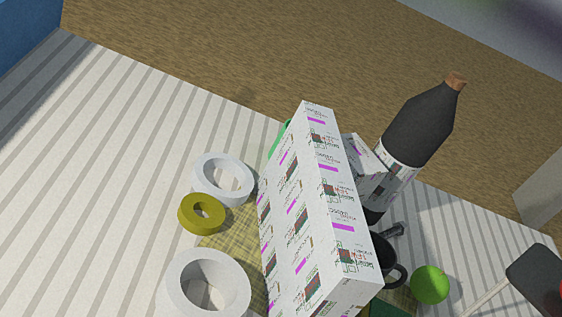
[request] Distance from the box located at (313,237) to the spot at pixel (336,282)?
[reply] Around 3.5 in
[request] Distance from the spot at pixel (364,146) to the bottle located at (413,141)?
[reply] Around 3.0 in
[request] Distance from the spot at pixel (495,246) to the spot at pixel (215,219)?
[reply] Around 25.0 in
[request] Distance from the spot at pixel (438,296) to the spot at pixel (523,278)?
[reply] Around 7.3 in
